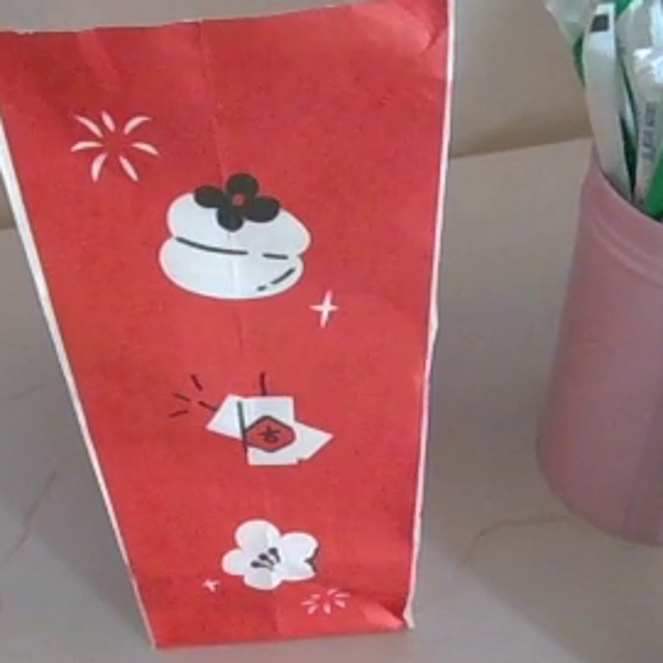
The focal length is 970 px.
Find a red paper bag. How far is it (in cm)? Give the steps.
Location: (231, 285)
Endpoints: (33, 267), (436, 267)
Size in pixels = 436 - 33 = 403 px
True size ≈ 11.0 cm
Distance = focal length × true size / size in pixels = 970 × 11.0 / 403 = 26.5 cm
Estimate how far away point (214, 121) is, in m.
0.229
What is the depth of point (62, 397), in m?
0.522
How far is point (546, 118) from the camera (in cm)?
61.0
